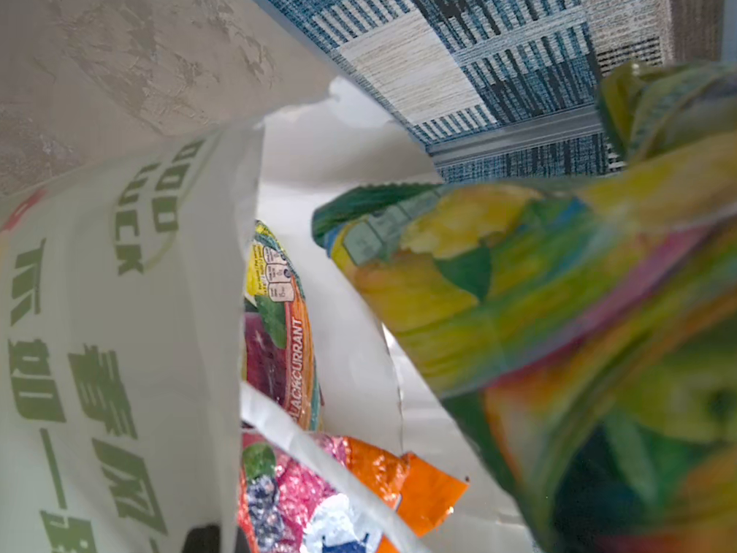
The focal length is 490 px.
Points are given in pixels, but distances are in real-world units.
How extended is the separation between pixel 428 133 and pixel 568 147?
0.688 feet

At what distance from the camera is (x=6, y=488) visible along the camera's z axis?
12.3 centimetres

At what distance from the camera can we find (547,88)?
827 millimetres

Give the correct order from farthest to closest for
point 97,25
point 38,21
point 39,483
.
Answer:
point 97,25
point 38,21
point 39,483

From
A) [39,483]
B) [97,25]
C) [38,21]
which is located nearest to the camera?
[39,483]

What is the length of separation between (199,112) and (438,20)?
1.180ft

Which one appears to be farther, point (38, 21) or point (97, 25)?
point (97, 25)

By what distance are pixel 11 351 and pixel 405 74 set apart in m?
0.718

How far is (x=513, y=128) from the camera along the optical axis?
3.045ft

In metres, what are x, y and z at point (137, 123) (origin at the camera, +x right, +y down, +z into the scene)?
(-0.184, -0.116, 0.361)

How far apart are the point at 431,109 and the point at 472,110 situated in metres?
0.067

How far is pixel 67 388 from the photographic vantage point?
0.107 m

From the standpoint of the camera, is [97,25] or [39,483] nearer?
[39,483]

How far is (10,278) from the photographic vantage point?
0.410 ft

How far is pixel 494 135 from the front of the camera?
37.01 inches

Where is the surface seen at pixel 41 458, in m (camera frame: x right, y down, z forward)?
(-0.087, 0.047, 0.113)

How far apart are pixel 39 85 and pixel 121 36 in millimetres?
91

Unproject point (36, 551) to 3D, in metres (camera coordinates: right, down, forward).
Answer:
(-0.090, 0.072, 0.115)

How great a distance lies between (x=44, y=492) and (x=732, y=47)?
2.530 feet

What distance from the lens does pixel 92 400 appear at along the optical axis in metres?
0.103

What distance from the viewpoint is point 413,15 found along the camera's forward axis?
64.2 centimetres

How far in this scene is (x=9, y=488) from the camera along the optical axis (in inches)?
4.79
